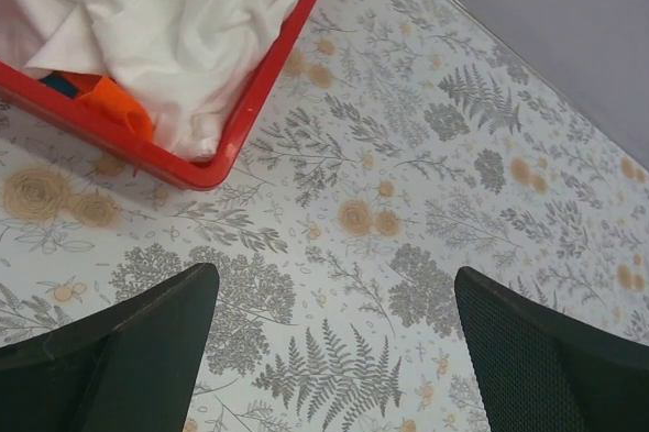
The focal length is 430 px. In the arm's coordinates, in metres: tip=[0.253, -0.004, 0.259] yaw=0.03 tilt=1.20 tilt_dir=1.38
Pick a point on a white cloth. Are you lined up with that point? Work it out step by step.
White cloth: at (177, 26)
Where the gripper would land if lowered vertically: (188, 310)
Error right in the image ≈ -0.044 m
Error up in the image ≈ 0.200 m
Image right, in the arm's axes = (cos(yaw), sin(yaw)) = (cos(0.03), sin(0.03)) = (1.000, 0.030)
Image up, in the arm's axes = (-sin(yaw), cos(yaw)) = (-0.030, 1.000)
Move = error right × image right + error up × image up = -0.044 × (1.000, 0.030) + 0.200 × (-0.030, 1.000) = (-0.050, 0.199) m
New position = tip + move = (0.253, -0.004) + (-0.050, 0.199) = (0.203, 0.195) m
Distance to move = √((-0.050)² + 0.199²) = 0.205 m
Lined up (within 0.02 m)? 0.205 ≥ 0.02, so no
